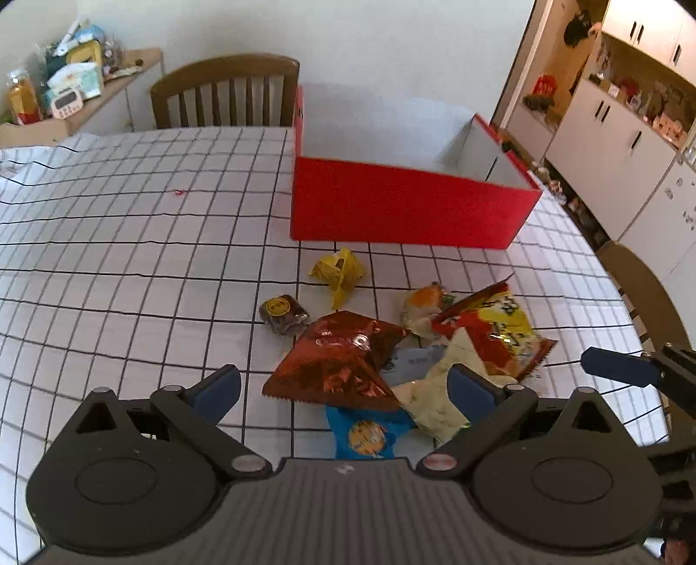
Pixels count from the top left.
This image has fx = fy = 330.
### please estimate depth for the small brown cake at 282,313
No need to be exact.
About 0.26 m.

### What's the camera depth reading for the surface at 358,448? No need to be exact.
About 0.20 m.

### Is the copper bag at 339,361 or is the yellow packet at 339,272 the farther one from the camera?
The yellow packet.

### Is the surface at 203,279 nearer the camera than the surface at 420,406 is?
No.

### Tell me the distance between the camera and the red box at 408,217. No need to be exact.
About 0.34 m.

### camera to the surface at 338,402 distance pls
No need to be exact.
About 0.21 m.

